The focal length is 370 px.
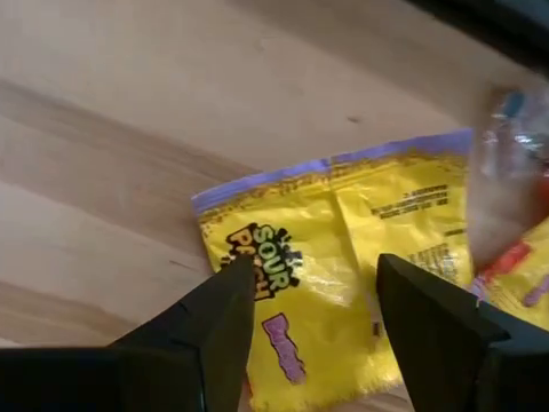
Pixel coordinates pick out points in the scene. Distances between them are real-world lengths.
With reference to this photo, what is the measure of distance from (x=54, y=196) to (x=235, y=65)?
0.064 meters

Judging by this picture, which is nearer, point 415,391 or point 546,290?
point 415,391

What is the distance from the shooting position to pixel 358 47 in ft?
0.363

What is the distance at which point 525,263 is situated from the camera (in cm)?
11.8

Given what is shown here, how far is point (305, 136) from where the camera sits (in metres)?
0.112

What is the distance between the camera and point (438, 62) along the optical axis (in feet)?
0.374

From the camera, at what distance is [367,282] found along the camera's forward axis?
0.110 m

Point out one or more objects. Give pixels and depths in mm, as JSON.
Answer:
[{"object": "yellow packet", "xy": [331, 275], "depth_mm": 109}]

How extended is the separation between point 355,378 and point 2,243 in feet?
0.361

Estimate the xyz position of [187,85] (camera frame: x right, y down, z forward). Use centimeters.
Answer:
(-2.5, -3.5, 10.7)

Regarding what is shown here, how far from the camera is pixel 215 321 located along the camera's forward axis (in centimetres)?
6.7

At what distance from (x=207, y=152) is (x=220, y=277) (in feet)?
0.130

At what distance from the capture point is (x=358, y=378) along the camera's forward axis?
11.2cm

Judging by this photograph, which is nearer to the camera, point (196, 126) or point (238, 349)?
point (238, 349)

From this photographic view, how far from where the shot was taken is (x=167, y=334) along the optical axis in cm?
6.2

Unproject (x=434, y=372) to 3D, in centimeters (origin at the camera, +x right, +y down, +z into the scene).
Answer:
(3.2, 3.3, 7.3)

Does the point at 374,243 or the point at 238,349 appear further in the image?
the point at 374,243

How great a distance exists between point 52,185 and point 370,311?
0.324 feet
